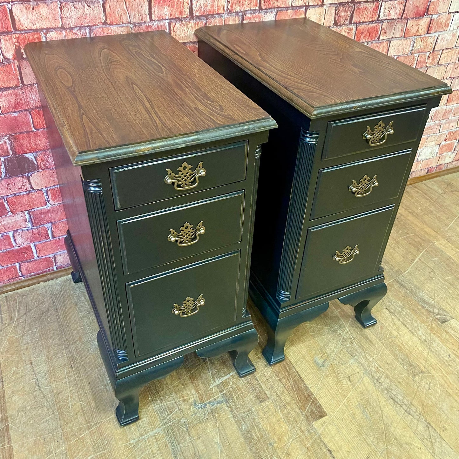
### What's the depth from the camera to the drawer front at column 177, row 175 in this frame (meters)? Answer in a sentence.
The drawer front at column 177, row 175 is at a depth of 1.20 m.

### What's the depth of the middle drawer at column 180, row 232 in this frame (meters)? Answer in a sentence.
The middle drawer at column 180, row 232 is at a depth of 1.27 m.

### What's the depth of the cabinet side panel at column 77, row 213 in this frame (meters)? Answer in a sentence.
The cabinet side panel at column 77, row 213 is at a depth of 1.39 m.

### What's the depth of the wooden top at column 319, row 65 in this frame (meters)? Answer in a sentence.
The wooden top at column 319, row 65 is at a depth of 1.42 m.

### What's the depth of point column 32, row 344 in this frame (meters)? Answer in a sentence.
Point column 32, row 344 is at a depth of 1.67 m.

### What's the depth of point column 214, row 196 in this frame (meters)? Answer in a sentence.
Point column 214, row 196 is at a depth of 1.26 m.

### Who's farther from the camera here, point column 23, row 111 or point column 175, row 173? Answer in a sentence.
Between point column 23, row 111 and point column 175, row 173, the more distant from the lens is point column 23, row 111.

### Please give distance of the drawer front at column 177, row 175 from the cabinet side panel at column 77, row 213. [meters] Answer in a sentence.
The distance from the drawer front at column 177, row 175 to the cabinet side panel at column 77, row 213 is 0.30 m.

